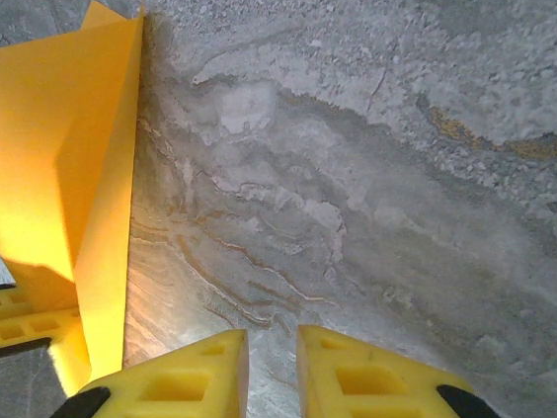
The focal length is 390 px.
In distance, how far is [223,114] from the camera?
12.9cm

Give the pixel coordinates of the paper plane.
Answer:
(40, 160)

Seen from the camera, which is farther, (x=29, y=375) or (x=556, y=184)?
(x=29, y=375)

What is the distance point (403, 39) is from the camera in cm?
9.0

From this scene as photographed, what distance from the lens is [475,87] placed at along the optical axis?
0.083 metres

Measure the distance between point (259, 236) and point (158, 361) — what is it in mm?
60

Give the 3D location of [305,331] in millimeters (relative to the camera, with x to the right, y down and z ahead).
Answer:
(6, 27, 87)

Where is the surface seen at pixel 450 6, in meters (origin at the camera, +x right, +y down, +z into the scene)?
(0.037, -0.044, 0.083)

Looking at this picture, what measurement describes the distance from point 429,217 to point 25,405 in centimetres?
15.4

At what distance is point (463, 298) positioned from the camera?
9.1cm

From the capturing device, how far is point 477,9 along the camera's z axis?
0.080 meters

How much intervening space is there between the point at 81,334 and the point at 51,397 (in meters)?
0.025

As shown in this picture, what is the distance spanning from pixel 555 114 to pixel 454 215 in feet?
0.091

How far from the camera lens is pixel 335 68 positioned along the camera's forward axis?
0.334 feet

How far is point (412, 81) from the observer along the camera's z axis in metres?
0.090

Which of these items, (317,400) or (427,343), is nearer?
(317,400)

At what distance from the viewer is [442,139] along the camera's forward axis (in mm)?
88

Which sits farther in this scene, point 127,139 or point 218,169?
point 127,139
